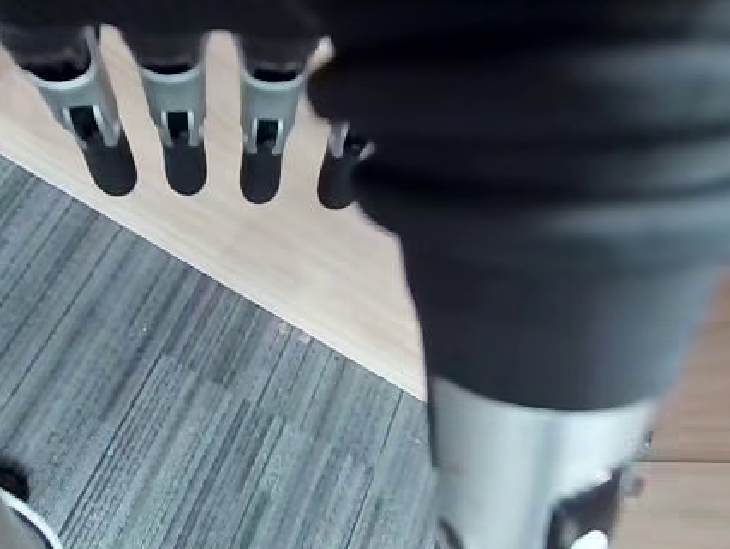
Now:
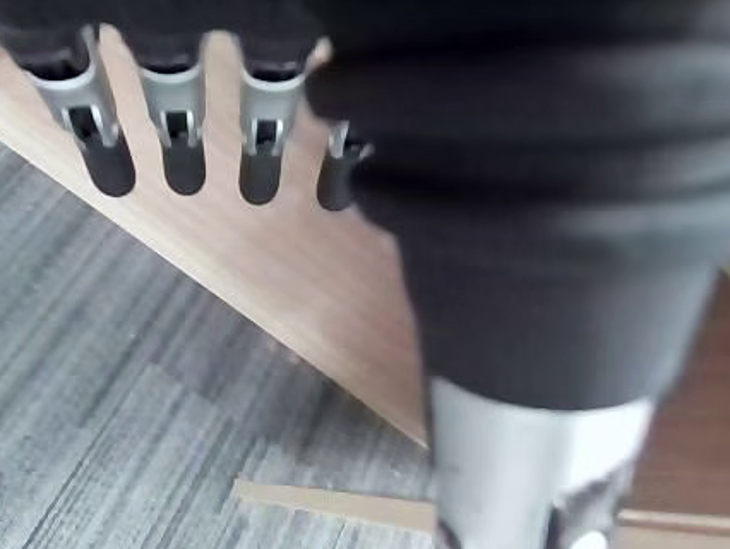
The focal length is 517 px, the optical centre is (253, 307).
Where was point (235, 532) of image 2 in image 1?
[258, 508]
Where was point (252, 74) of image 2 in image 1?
on the gripper
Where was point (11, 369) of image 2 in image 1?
[34, 372]
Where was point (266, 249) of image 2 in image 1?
[266, 236]
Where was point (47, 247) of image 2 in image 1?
[57, 254]
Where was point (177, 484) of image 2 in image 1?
[198, 467]
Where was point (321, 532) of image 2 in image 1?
[343, 503]
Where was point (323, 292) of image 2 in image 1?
[326, 272]
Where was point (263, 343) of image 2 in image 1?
[273, 327]
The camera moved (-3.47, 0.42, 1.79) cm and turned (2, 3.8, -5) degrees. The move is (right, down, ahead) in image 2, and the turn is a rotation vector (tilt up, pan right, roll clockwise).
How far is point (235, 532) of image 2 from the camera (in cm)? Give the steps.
In image 1: (258, 508)
Lens distortion: small
Without the rotation = (258, 508) rotated by (-2, -3.8, 5) degrees = (205, 528)
Parallax in x = 205 - 235 = -30 px
Pixels from centre = 205 - 253 = -48 px
Depth = (focal length * move right - pixels from centre * move ahead) / parallax = (517 * (-3.47) - (-48) * 1.79) / (-30) = (-1793.99 - (-85.92)) / (-30) = -1708.07 / (-30) = 56.9 cm
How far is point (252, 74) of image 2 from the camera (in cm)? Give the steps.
In image 1: it moves with the camera, so can't triangulate
Depth by eye ≈ 10.3 cm
